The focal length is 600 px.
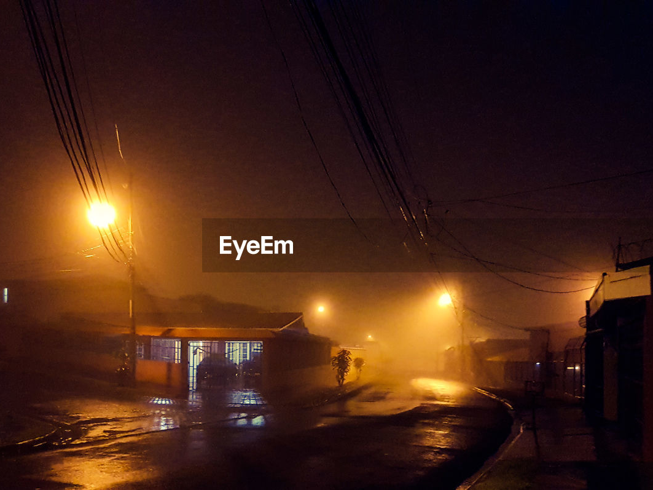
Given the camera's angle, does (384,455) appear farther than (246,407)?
No

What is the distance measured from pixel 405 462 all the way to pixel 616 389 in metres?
8.66

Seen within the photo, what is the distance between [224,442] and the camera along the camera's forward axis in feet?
44.5

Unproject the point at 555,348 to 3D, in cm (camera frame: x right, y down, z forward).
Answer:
(1888, 859, 4958)

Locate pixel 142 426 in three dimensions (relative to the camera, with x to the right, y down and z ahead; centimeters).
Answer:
(-505, 500, 1635)

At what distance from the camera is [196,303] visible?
199 feet

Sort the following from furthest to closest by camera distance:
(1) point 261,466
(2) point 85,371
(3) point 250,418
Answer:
(2) point 85,371 → (3) point 250,418 → (1) point 261,466

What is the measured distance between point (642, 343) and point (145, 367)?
2460 centimetres

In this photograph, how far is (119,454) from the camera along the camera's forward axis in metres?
11.9

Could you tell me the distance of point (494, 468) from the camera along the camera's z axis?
10.8m

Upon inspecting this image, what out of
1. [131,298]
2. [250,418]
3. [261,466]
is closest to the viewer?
[261,466]

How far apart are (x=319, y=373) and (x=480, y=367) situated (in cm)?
1595

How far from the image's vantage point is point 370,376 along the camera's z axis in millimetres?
50385

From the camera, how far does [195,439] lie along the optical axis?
45.8ft

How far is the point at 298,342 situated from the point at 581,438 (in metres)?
23.9

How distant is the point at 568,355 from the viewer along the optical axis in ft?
104

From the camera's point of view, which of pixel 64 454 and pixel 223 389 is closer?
pixel 64 454

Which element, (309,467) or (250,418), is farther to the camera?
(250,418)

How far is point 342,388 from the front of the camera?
3320 cm

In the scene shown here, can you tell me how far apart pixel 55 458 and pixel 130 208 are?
1706 centimetres

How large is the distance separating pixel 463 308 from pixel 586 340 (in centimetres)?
3203

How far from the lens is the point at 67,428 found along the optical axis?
51.3 feet

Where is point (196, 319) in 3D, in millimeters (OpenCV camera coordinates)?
(-8661, 4948, 39626)
